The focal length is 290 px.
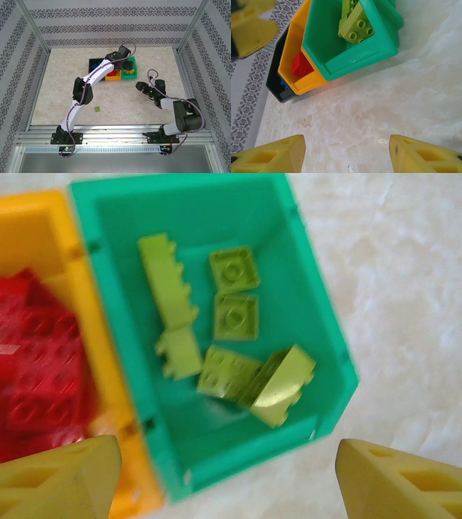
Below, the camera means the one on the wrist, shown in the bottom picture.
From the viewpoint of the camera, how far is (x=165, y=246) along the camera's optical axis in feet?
0.621

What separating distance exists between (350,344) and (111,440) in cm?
22.5

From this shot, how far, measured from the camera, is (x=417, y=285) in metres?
0.279

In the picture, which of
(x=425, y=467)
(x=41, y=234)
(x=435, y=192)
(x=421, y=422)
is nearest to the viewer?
(x=425, y=467)

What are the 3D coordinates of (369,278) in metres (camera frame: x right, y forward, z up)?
(0.136, 0.267, 0.066)

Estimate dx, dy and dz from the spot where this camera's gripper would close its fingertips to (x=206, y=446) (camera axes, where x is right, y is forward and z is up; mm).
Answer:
(-14, 92, -30)

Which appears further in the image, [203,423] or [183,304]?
[203,423]

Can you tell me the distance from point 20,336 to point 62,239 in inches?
2.35

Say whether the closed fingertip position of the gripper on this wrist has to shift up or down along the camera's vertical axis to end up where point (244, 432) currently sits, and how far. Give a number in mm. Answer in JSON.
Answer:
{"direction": "down", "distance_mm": 23}

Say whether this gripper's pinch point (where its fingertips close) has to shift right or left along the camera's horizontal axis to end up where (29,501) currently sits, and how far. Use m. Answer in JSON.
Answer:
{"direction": "left", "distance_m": 0.040}

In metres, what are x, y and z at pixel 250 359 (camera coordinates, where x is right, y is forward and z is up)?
(0.017, 0.205, -0.008)

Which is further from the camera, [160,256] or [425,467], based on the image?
[160,256]

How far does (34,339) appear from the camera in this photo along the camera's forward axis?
15.4cm

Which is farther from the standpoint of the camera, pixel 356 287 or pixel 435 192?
pixel 435 192

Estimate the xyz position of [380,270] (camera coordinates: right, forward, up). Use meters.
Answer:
(0.148, 0.271, 0.075)

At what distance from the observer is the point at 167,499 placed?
6.48 inches

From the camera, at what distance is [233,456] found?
0.172 m

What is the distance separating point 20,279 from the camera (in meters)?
0.169

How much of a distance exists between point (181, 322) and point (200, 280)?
2.18 inches

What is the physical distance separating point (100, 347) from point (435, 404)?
11.65 inches

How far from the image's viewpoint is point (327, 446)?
9.33 inches

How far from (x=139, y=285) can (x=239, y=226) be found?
0.086 m

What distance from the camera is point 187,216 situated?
0.180 meters

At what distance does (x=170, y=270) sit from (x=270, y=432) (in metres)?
0.125

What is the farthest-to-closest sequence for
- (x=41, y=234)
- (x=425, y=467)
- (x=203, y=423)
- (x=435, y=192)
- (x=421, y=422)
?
1. (x=435, y=192)
2. (x=421, y=422)
3. (x=203, y=423)
4. (x=41, y=234)
5. (x=425, y=467)

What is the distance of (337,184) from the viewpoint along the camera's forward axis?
271mm

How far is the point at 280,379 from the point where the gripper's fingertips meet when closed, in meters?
0.086
